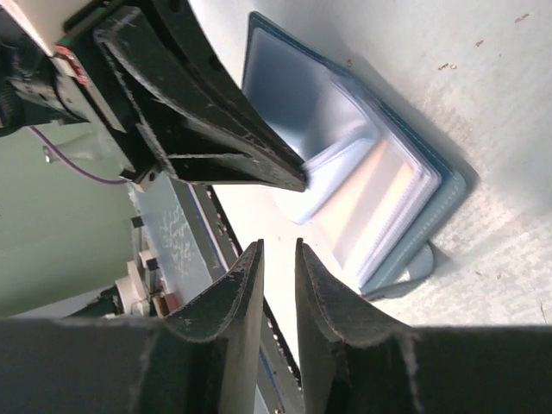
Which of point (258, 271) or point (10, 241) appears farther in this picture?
point (10, 241)

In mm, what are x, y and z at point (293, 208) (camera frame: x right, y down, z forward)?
(11, 1, 230)

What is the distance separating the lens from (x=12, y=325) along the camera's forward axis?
34 mm

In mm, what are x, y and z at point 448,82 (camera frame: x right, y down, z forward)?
(70, -50, 147)

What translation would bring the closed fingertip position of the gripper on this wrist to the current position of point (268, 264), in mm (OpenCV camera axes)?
(-8, 36, 197)

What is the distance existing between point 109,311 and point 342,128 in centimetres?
115.0

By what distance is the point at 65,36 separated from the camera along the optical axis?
6.07 inches

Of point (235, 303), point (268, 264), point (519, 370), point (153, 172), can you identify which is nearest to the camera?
point (519, 370)

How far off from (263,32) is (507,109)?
15.1cm

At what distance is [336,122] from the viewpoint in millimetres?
195

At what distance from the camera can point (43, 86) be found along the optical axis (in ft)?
0.67

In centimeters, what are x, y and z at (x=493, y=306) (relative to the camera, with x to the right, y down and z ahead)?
(9.2, 4.2, 15.4)

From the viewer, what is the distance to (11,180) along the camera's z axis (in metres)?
1.37

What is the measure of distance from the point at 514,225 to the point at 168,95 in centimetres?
15.5

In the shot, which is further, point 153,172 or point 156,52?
point 153,172

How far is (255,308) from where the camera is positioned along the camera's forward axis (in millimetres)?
97

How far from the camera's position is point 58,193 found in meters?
1.50

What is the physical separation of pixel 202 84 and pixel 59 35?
6.3 centimetres

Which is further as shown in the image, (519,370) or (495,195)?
(495,195)

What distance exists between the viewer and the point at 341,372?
48 millimetres

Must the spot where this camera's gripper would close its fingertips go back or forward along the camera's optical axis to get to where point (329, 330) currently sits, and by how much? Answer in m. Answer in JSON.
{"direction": "back", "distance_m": 0.084}

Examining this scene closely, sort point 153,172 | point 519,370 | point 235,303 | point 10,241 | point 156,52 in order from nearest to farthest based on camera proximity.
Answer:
point 519,370
point 235,303
point 156,52
point 153,172
point 10,241

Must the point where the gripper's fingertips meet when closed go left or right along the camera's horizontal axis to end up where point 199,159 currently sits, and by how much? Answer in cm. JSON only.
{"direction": "left", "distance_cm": 4.6}

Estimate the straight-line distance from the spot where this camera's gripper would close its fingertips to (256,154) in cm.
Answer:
6.7

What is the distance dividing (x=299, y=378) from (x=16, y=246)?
1.70 metres

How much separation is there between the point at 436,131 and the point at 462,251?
2.11 inches

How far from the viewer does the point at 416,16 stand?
0.15 metres
